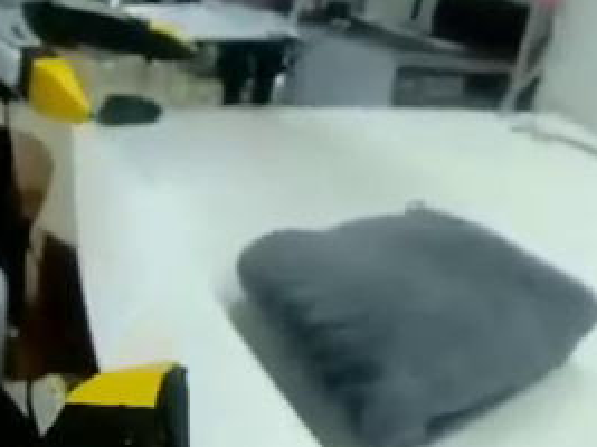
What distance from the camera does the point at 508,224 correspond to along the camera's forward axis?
50.4 cm

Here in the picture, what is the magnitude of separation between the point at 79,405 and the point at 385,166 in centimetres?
57.0

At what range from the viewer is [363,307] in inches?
10.00

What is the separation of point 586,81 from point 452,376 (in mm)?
2766

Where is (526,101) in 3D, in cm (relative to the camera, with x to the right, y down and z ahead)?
(141.7, -76.1, 266.9)

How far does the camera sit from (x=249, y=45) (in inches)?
28.56

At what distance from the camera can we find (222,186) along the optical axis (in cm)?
50.8

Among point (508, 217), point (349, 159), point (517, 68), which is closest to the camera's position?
point (508, 217)

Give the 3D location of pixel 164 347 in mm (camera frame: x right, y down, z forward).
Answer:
(-88, 79, 289)

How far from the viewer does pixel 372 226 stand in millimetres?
343

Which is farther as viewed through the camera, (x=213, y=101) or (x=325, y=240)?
(x=213, y=101)

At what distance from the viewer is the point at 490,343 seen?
236mm

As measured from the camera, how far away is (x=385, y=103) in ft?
7.667

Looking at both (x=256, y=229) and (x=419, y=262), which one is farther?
(x=256, y=229)

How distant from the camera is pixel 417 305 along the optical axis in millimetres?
256

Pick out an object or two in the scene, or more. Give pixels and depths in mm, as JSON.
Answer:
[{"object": "towel", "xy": [417, 320], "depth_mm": 245}]

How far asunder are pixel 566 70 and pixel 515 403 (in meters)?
2.771

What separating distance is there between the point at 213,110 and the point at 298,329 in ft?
1.845
